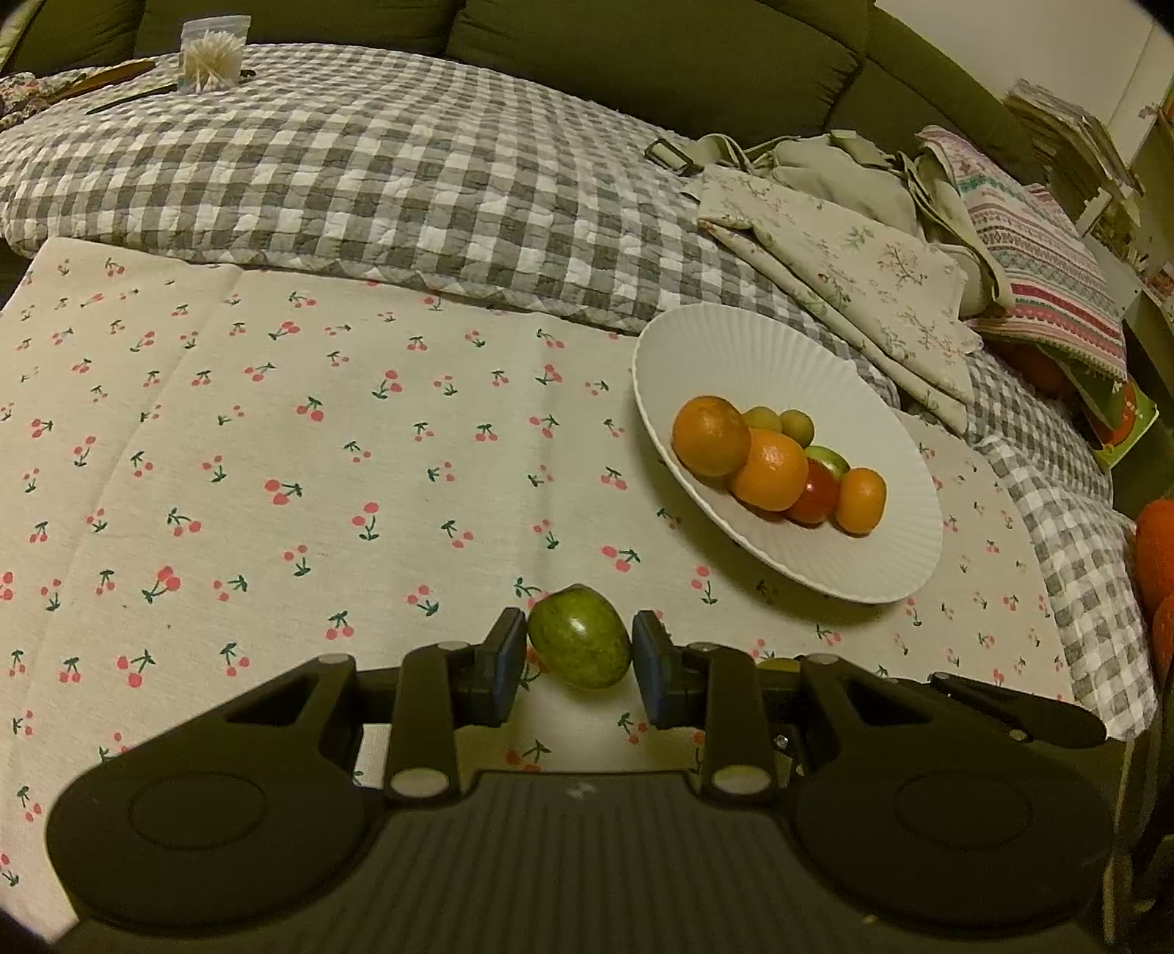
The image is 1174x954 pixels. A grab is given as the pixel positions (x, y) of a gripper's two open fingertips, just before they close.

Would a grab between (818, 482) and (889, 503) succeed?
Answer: Yes

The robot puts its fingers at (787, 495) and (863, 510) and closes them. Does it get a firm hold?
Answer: No

